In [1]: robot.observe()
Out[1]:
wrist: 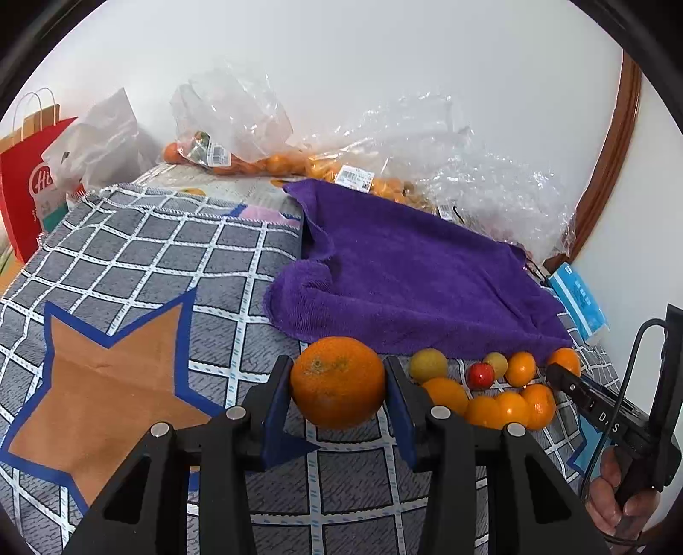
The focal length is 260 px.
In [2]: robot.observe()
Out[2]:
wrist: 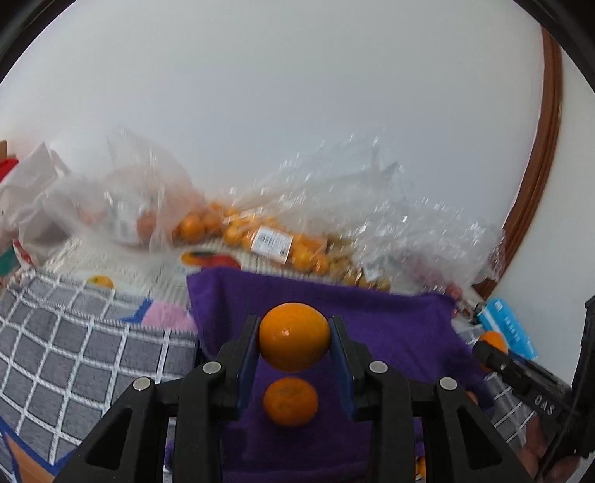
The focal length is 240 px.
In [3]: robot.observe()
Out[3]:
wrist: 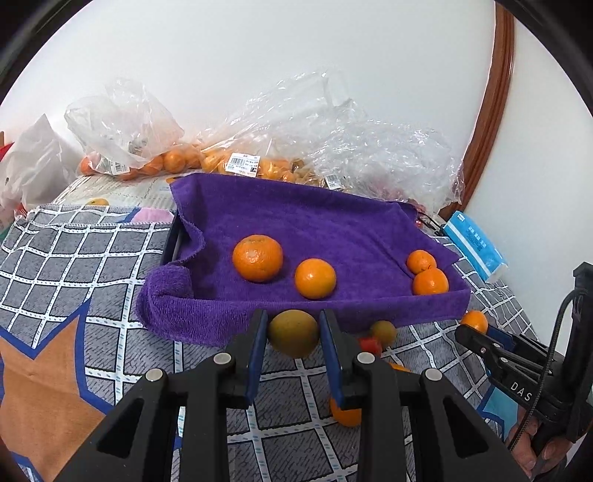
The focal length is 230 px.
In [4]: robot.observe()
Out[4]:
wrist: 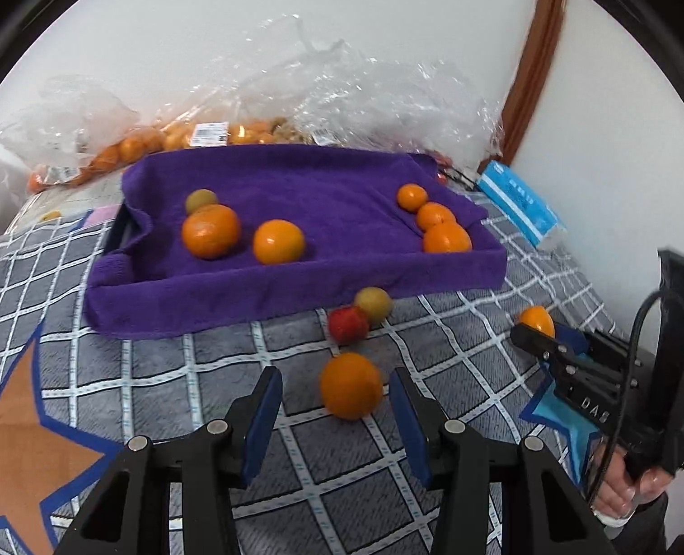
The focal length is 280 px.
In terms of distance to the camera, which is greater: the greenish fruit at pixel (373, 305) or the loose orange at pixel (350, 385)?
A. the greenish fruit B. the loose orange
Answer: A. the greenish fruit
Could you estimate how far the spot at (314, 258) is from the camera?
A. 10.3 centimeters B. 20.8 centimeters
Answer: B. 20.8 centimeters
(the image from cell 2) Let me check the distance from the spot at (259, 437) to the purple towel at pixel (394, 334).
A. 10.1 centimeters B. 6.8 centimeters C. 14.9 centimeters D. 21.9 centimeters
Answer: D. 21.9 centimeters
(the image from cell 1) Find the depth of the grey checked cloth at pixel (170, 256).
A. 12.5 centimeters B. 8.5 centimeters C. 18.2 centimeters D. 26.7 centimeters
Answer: C. 18.2 centimeters
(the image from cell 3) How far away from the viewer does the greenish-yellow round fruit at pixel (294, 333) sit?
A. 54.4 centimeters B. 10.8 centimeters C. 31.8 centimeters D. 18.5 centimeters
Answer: B. 10.8 centimeters
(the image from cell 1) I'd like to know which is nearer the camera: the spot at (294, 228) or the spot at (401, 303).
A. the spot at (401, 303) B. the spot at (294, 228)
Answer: A. the spot at (401, 303)
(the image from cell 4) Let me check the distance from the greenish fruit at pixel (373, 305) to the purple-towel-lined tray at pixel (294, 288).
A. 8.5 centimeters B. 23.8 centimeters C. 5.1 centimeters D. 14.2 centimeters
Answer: C. 5.1 centimeters
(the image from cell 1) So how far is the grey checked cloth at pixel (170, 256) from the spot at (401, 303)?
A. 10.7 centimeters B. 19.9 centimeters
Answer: B. 19.9 centimeters
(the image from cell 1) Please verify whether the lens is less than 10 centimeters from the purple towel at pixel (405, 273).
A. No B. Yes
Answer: A. No
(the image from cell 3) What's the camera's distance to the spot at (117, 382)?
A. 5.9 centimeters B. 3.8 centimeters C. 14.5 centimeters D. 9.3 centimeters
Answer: D. 9.3 centimeters
